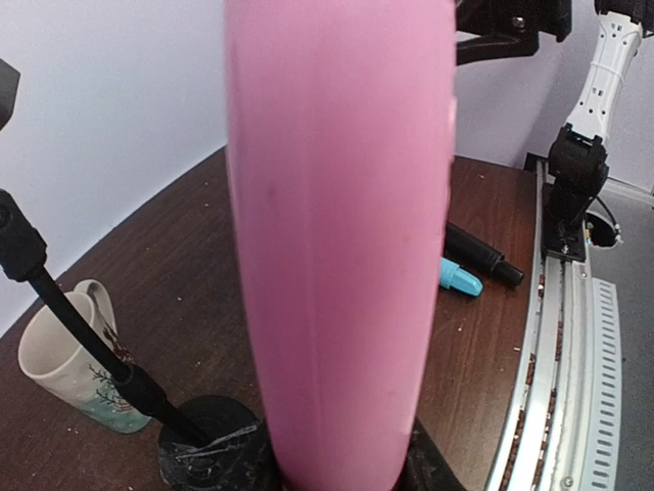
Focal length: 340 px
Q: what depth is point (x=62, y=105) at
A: Estimated at 0.440 m.
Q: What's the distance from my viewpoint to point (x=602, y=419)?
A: Approximately 0.245 m.
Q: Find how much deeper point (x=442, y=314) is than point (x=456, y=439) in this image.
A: It's 0.107 m deeper.
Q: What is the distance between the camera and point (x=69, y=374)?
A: Roughly 0.203 m from the viewpoint.
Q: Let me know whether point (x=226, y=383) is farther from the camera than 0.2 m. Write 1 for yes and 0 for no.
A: 1
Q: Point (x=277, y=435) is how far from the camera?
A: I'd estimate 0.060 m.
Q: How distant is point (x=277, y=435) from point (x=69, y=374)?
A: roughly 0.250 m
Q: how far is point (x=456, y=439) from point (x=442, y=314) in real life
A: Around 0.146 m.
